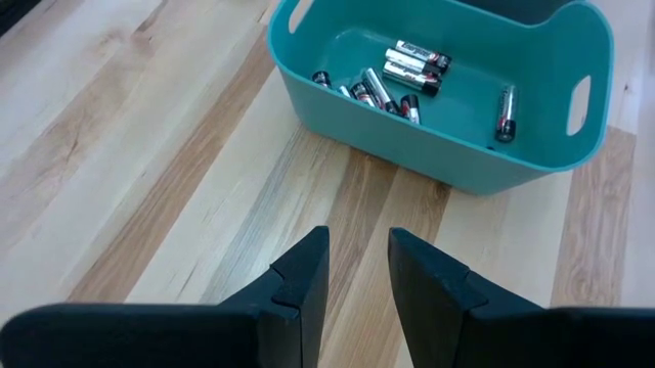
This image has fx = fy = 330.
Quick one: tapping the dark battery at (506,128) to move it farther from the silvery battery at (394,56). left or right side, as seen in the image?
Left.
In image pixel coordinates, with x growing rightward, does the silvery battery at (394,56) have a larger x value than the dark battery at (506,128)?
No.
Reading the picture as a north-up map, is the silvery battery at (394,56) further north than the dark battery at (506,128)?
Yes.
